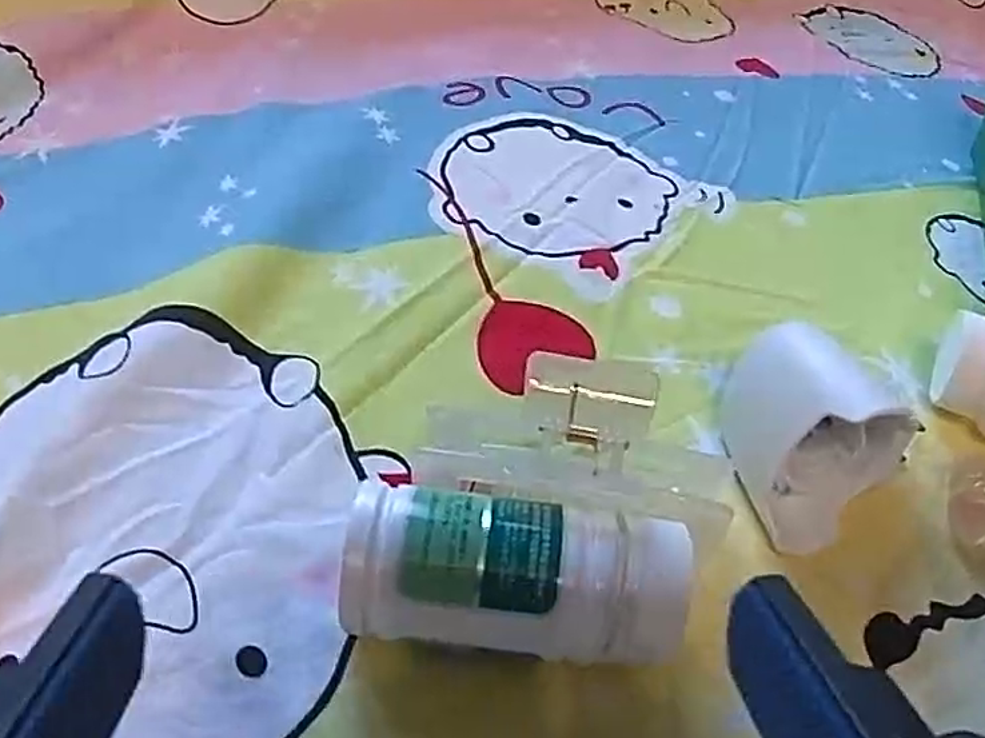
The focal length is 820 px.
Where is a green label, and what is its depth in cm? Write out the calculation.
Location: (475, 549)
Edges: (404, 543), (560, 560)
Apparent size = sqrt((560 - 404)^2 + (560 - 543)^2) = 157 px
True size ≈ 3.5 cm
Distance = focal length * true size / apparent size = 820 * 3.5 / 157 = 18.3 cm
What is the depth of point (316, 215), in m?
0.316
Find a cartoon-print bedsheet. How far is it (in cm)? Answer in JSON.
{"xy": [252, 84], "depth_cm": 39.3}
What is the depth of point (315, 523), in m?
0.226
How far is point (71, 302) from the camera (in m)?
0.280
